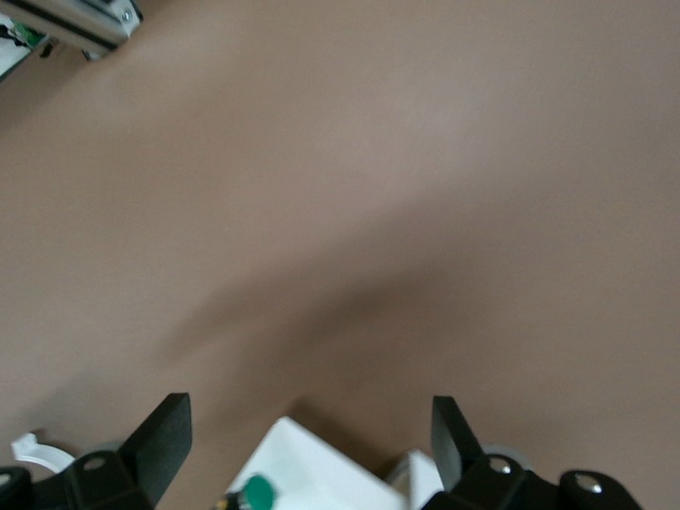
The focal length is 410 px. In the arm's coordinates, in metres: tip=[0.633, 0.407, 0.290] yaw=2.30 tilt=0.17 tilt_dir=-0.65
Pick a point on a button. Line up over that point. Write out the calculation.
Button: pixel (255, 494)
Spot straight below the gripper: (373, 271)
Gap right in the picture ~ -0.111 m
Gap up in the picture ~ -0.211 m
Picture right, in the arm's axes = (cos(yaw), sin(yaw)) = (cos(2.30), sin(2.30)) = (-0.666, 0.746)
Picture up, in the arm's axes = (-sin(yaw), cos(yaw)) = (-0.746, -0.666)
Move = gap right * picture right + gap up * picture up = -0.111 * (-0.666, 0.746) + (-0.211) * (-0.746, -0.666) = (0.231, 0.058) m
Target = tip + move = (0.633, 0.407) + (0.231, 0.058) = (0.864, 0.465) m
Distance to move = sqrt(0.231**2 + 0.058**2) = 0.238 m
Already lined up (within 0.02 m)? 0.238 >= 0.02, so no
